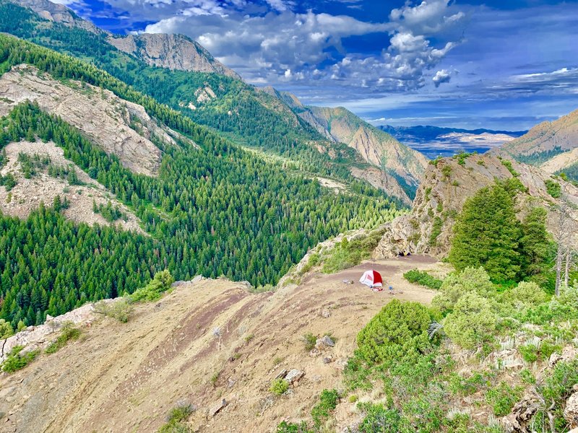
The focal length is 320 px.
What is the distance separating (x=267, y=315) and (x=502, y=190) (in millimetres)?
32202

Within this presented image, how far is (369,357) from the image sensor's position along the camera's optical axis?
20.4 metres

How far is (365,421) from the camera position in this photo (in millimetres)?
13703

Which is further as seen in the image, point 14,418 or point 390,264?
point 390,264

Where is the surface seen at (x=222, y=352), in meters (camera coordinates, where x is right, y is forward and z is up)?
(-6.95, 33.59, -14.32)

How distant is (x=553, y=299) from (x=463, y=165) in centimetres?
4869

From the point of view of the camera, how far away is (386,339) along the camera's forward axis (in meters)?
20.4

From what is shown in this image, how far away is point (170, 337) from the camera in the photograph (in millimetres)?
41875

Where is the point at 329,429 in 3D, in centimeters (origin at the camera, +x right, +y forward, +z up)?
(199, 1584, -1059)

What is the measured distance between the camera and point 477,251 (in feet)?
125

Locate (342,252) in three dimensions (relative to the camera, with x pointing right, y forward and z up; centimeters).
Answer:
(1009, 5991, -684)

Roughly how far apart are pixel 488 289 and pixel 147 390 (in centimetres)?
3353

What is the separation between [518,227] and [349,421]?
116 feet

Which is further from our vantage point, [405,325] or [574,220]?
[574,220]

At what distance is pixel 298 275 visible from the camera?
65125 millimetres

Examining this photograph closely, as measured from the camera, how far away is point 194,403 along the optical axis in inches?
1036

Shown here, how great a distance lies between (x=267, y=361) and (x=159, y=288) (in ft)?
150

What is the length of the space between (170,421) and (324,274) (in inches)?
1167

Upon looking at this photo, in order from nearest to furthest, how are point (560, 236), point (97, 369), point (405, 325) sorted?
point (405, 325), point (560, 236), point (97, 369)

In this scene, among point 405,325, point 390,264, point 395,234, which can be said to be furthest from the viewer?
point 395,234

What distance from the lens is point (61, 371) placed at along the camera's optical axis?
1575 inches

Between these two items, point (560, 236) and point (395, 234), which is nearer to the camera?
point (560, 236)

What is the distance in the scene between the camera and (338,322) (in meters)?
29.0
